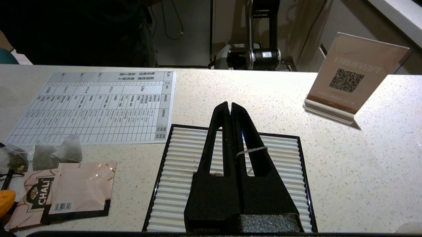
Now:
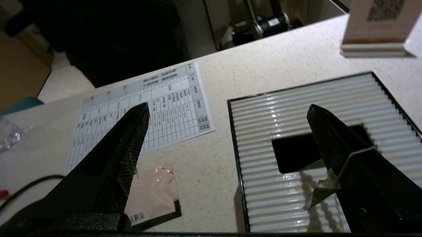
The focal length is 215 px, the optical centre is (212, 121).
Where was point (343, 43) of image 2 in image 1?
[307, 98]
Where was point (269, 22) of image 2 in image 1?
[263, 53]
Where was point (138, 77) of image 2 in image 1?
[116, 69]
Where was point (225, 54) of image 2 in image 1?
[204, 73]
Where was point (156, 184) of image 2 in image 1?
[94, 179]
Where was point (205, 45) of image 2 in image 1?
[201, 54]
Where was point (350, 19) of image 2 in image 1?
[316, 80]
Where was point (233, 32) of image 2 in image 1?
[230, 50]
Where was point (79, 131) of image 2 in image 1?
[37, 104]
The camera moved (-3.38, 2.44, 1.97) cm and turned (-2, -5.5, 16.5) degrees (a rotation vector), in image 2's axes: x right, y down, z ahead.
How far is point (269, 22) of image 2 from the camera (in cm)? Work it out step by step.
In image 1: (263, 53)
Lens distortion: small
Without the rotation = (263, 53) rotated by (2, 5.5, -16.5) degrees = (262, 28)
Parallax in x = 262 − 269 = -7 px, too small to triangulate
Depth by eye ≈ 113.9 cm
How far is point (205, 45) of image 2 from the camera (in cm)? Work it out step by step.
In image 1: (201, 54)
Lens distortion: small
Without the rotation = (201, 54) rotated by (2, 5.5, -16.5) degrees = (202, 49)
Parallax in y = 49 − 45 = 4 px, too small to triangulate
Depth by eye ≈ 175.7 cm
